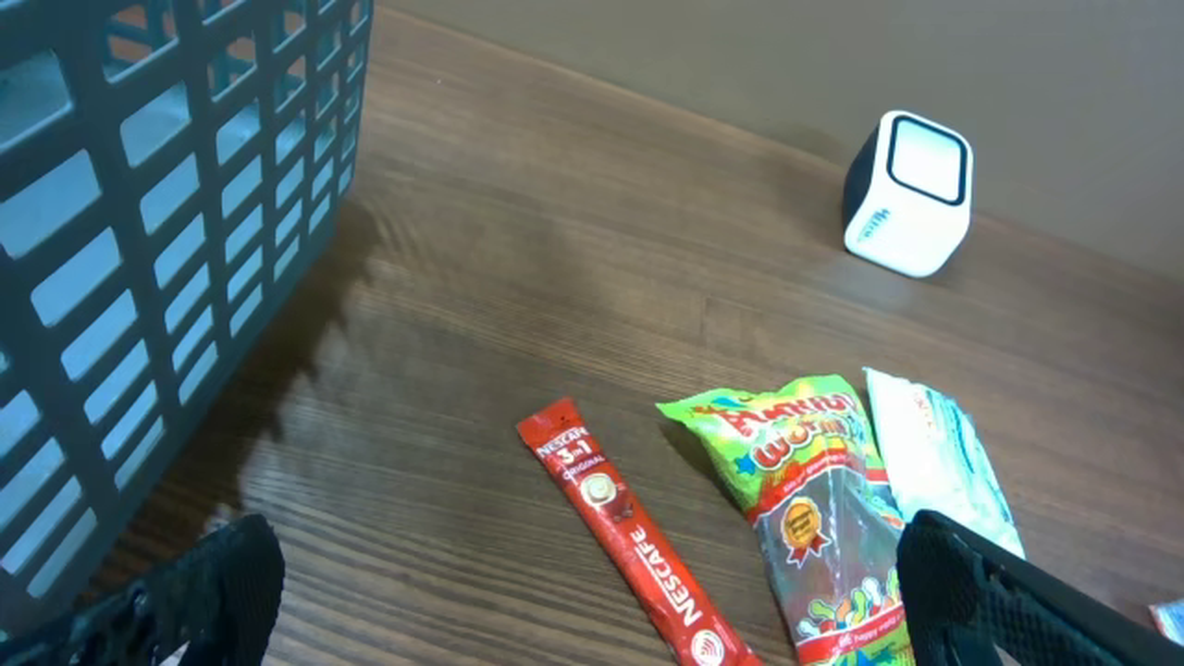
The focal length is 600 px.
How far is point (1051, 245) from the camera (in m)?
0.647
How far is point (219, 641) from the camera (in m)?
0.081
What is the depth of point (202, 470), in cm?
26.4
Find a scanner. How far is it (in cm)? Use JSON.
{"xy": [905, 195], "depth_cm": 49.1}
